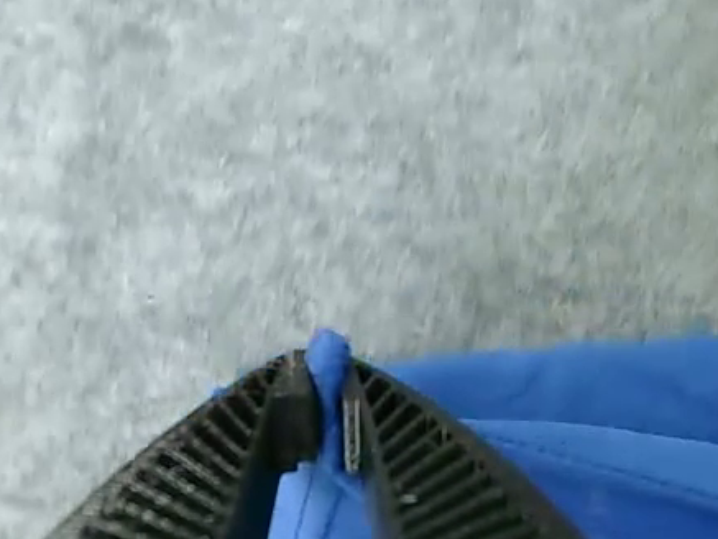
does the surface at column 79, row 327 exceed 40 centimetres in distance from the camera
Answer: Nope.
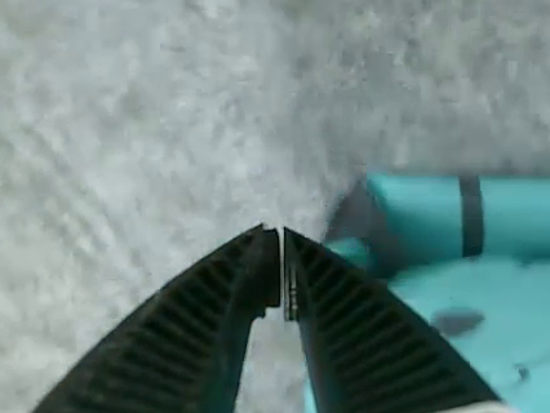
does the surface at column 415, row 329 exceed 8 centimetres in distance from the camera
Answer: Yep.
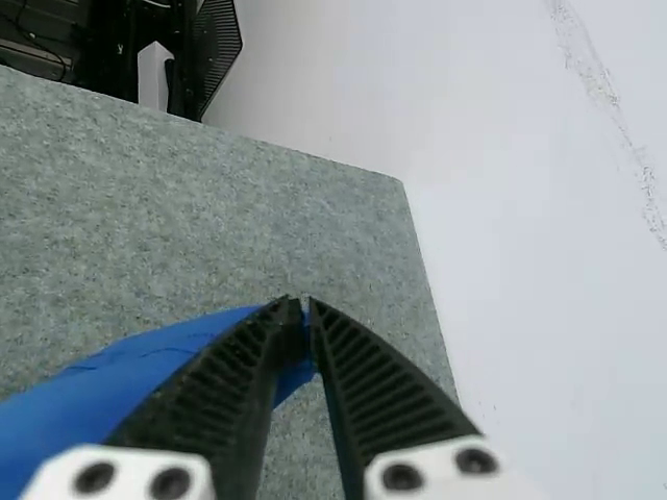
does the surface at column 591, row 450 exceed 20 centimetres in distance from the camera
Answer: Yep.
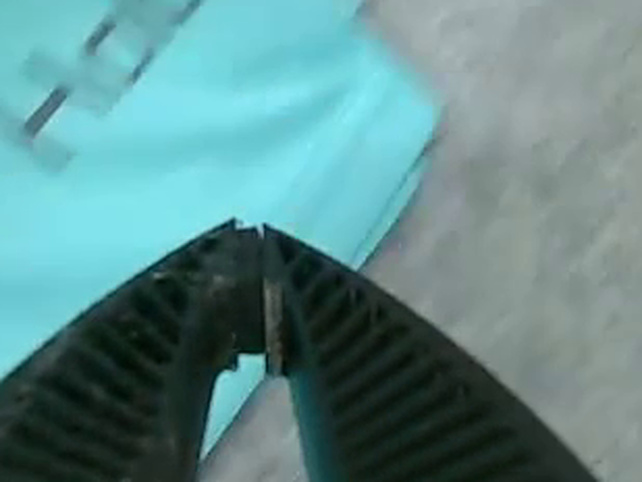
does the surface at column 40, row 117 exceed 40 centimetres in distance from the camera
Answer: Nope.
